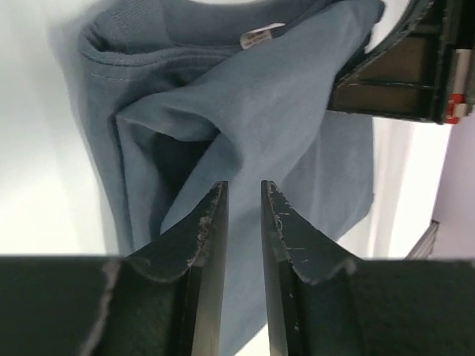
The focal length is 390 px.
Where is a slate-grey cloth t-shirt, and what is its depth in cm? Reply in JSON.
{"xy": [191, 110], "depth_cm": 16.4}
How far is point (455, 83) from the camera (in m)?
0.251
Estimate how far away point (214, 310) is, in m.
0.076
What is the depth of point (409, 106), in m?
0.276
